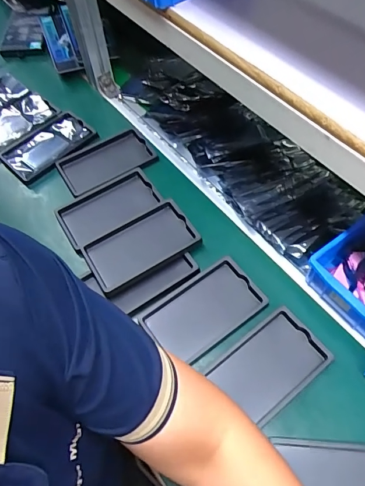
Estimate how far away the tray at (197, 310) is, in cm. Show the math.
Endpoints: (160, 346), (248, 278)
Actual size ≈ 15.4 cm
Size in the image = sqrt((248 - 160)^2 + (346 - 278)^2) = 111 px
Focal length ≈ 380 px
Distance from the camera = focal length * actual size / size in the image = 380 * 15.4 / 111 = 52.7 cm
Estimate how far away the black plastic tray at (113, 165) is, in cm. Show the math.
Endpoints: (64, 181), (146, 143)
Actual size ≈ 16.0 cm
Size in the image = sqrt((146 - 64)^2 + (181 - 143)^2) = 90 px
Distance from the camera = focal length * actual size / size in the image = 380 * 16.0 / 90 = 67.6 cm
